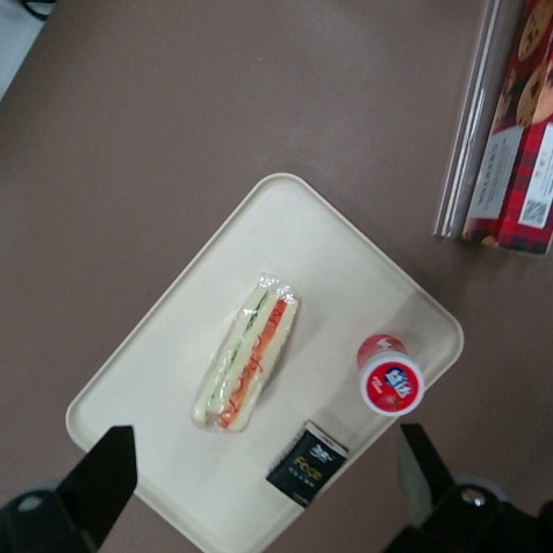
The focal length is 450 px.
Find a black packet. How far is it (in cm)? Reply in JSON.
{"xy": [315, 457], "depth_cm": 45.3}
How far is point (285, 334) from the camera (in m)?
0.434
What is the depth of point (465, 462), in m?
0.471
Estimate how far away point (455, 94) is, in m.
0.424
